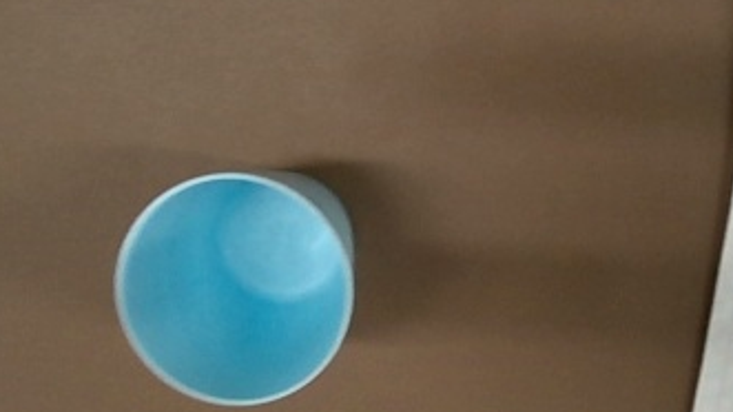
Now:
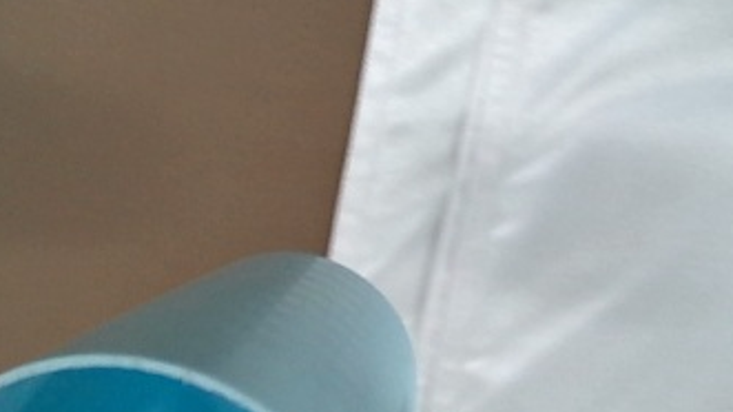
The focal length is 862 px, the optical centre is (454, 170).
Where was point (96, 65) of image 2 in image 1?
[474, 306]
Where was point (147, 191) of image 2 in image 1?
out of view
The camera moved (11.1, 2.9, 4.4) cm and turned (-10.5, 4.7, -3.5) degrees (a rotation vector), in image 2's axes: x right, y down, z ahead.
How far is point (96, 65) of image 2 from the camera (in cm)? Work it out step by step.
Same point in image 1: (474, 306)
Lens distortion: small
With the camera's turn undone = (474, 306) rotated by (10.5, -4.7, 3.5) degrees = (400, 146)
Disparity in x = 400 - 96 = 304 px
Pixels from centre = 400 - 454 = -54 px
Depth = (focal length * move right - pixels from centre * move ahead) / disparity = (862 * 11.1 - (-54) * 4.4) / 304 = (9568.2 - (-237.6)) / 304 = 9805.8 / 304 = 32.3 cm
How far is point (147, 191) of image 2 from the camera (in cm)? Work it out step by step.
Same point in image 1: out of view, so can't triangulate
Estimated depth: about 33.6 cm
